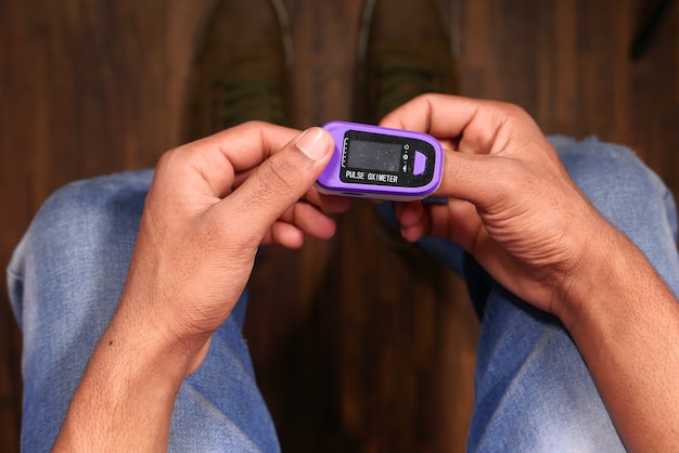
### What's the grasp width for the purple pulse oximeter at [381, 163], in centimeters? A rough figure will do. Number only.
3

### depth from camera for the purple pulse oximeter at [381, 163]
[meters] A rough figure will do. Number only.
0.42

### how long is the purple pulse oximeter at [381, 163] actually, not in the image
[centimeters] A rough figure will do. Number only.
5

